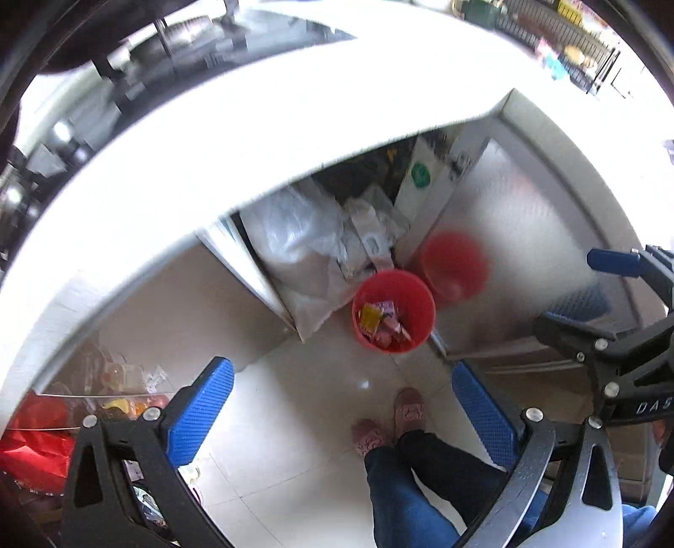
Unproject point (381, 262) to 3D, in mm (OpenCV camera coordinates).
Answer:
(115, -56, 724)

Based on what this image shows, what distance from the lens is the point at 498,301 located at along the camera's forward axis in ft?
1.412

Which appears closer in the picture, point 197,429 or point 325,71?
point 197,429

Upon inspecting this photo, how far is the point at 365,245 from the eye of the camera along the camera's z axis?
669mm

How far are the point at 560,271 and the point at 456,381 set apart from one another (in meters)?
0.301

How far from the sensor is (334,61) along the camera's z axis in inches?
5.18

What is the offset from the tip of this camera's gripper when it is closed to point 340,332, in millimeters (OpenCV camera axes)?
(-1, 137, 735)

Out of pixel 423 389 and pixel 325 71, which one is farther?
pixel 423 389

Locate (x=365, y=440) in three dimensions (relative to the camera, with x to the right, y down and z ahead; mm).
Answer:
(80, 503, 709)

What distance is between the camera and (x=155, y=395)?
2.240 ft

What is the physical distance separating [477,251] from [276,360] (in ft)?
2.303

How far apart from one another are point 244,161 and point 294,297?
0.607m

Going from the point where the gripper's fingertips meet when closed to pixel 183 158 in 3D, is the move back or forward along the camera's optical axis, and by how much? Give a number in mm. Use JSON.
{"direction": "back", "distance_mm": 29}

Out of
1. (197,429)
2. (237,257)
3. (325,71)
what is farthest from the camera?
(237,257)

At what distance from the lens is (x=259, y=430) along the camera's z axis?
29.57 inches

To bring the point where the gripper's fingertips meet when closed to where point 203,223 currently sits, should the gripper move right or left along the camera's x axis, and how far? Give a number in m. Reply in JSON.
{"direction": "left", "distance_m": 0.091}

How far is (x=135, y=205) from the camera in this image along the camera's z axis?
0.334 ft

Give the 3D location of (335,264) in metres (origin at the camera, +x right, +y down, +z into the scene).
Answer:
(-0.013, -0.054, 0.756)

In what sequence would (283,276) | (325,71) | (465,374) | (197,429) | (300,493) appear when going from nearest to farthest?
1. (197,429)
2. (465,374)
3. (325,71)
4. (283,276)
5. (300,493)

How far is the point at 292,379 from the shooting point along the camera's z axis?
81.3 cm

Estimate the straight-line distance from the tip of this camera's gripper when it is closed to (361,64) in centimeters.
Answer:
18.7

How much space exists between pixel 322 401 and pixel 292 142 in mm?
813

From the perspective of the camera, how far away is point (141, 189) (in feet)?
0.320

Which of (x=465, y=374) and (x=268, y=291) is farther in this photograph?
(x=268, y=291)

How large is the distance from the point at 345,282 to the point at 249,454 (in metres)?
0.694

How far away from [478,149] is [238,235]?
0.415 m

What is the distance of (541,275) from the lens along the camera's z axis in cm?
29.7
